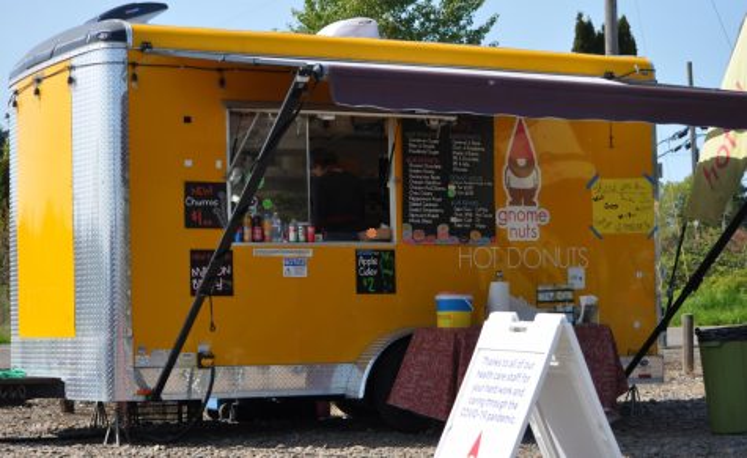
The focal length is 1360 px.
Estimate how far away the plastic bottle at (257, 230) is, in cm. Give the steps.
Edge pixels: (257, 214), (258, 242)
Physical span: about 19.7 cm
Span in pixels = sqrt((258 - 257)^2 + (242 - 214)^2) = 28 px
Distance from the camera = focal length * physical span / span in pixels = 1360 * 19.7 / 28 = 956.9 cm
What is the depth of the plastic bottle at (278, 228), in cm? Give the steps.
Edge pixels: (277, 212), (277, 242)
Physical span: about 21.8 cm
Span in pixels = 242 - 212 = 30 px
Distance from the camera = focal length * physical span / span in pixels = 1360 * 21.8 / 30 = 988.3 cm
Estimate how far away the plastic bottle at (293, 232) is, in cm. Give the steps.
Edge pixels: (292, 218), (293, 242)
Physical span: about 17.0 cm
Span in pixels = sqrt((293 - 292)^2 + (242 - 218)^2) = 24 px
Distance from the camera = focal length * physical span / span in pixels = 1360 * 17.0 / 24 = 963.3 cm
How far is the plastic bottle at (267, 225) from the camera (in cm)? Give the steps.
Edge pixels: (267, 212), (268, 242)
Physical span: about 21.5 cm
Span in pixels = sqrt((268 - 267)^2 + (242 - 212)^2) = 30 px
Distance from the camera = focal length * physical span / span in pixels = 1360 * 21.5 / 30 = 974.7 cm
